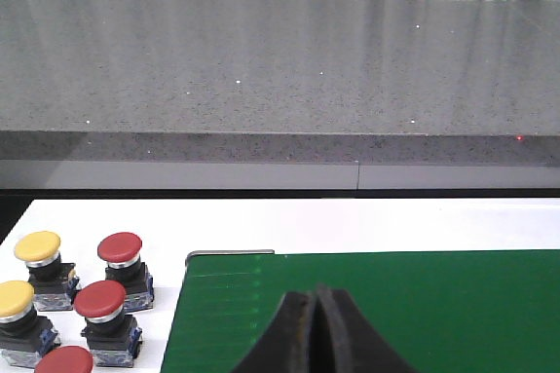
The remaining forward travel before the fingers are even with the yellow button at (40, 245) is 302 millimeters.
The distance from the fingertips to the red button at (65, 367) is 284 millimeters.
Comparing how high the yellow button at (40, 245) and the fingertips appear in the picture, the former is higher.
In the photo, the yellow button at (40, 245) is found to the left of the gripper.
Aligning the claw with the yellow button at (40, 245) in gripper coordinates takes 239 millimeters left and 107 millimeters down.
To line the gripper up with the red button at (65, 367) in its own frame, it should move 167 millimeters left and 144 millimeters down.
